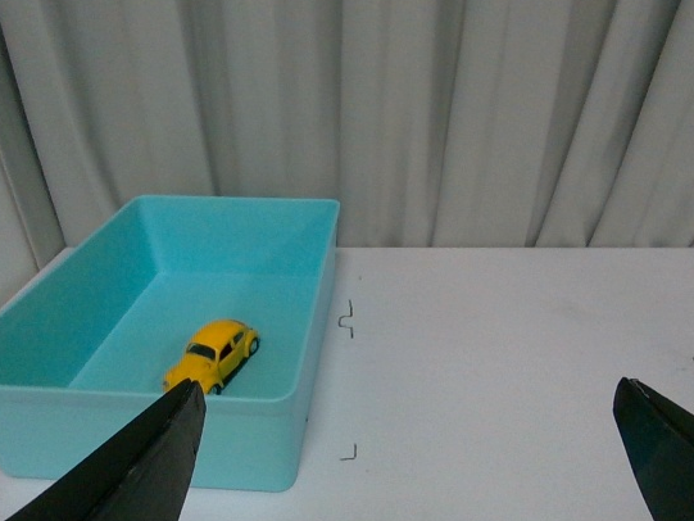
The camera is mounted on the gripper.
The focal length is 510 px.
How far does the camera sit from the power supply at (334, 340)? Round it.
I'd need a view that shows the power supply, and this one doesn't.
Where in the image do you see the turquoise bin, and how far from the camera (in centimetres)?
(272, 439), 32 cm
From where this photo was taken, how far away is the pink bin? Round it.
The camera can't see the pink bin from here.
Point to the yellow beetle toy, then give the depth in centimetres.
(212, 354), 42 cm
